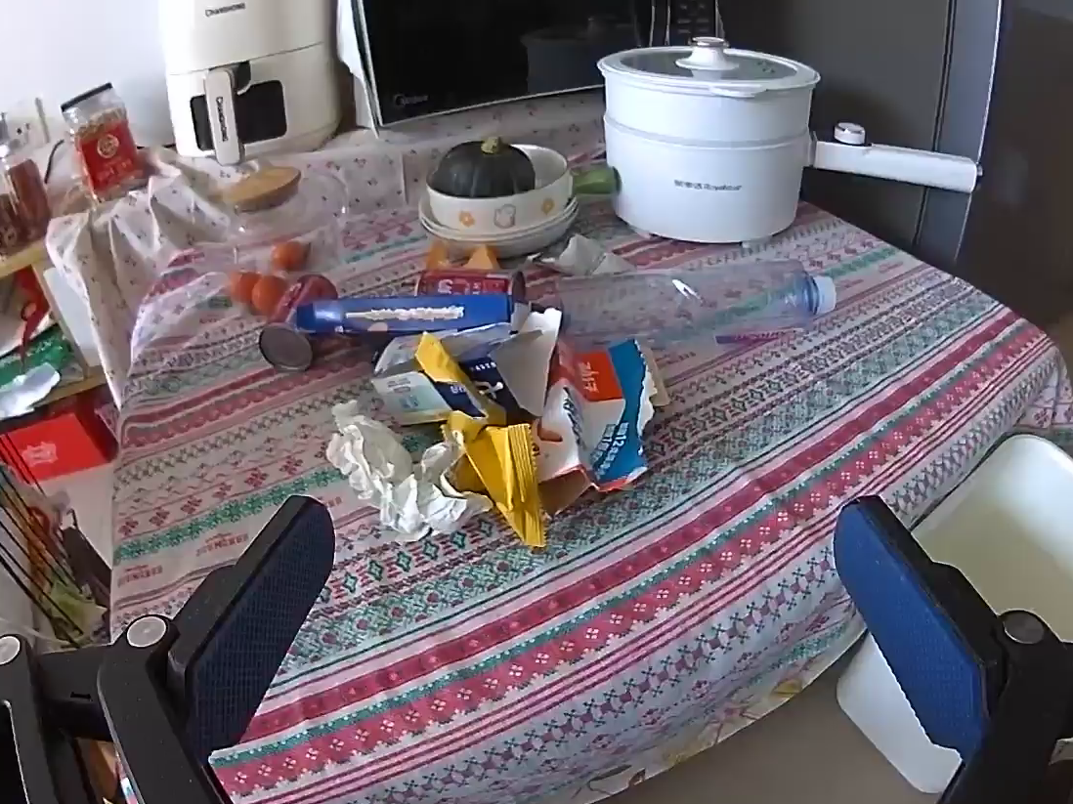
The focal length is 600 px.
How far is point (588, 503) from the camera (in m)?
0.352
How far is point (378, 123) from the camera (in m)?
0.621
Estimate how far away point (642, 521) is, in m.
0.340
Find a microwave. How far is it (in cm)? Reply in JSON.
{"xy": [534, 7], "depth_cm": 61.6}
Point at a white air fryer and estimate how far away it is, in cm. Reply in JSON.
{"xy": [250, 46], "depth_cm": 57.0}
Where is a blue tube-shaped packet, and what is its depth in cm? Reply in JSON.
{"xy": [411, 315], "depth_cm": 40.7}
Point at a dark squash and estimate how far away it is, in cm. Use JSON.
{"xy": [482, 168], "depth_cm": 55.0}
